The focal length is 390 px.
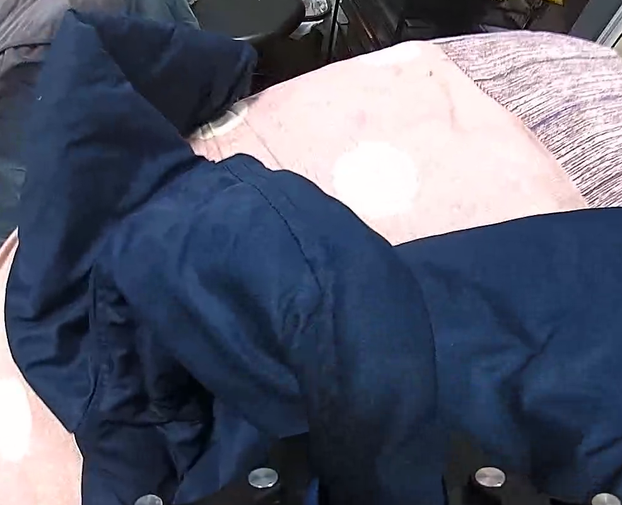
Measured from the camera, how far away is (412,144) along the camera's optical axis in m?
0.339

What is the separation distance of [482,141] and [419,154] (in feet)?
0.240

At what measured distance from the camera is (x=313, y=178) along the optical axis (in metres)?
0.317

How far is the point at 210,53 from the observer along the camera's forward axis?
0.965ft

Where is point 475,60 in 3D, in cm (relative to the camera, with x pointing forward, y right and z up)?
(39.8, 18.3, 23.8)

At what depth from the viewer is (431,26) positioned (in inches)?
30.42

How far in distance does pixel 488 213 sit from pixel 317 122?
17.4cm

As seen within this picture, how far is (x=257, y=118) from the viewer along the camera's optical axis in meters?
0.350

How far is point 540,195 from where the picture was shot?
316 mm

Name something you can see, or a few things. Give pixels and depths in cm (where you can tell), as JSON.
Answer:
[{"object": "pink dotted blanket", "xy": [380, 132], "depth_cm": 34.4}, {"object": "navy garment", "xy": [285, 284]}]

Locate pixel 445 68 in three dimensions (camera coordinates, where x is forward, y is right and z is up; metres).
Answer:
(0.388, 0.141, 0.214)

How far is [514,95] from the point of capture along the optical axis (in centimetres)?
35.8

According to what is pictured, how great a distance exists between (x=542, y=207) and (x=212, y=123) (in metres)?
0.316

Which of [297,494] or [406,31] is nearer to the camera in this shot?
[297,494]

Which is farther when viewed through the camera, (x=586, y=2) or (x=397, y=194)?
(x=586, y=2)

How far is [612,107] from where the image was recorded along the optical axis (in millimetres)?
327

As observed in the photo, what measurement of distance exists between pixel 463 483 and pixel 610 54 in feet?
2.100
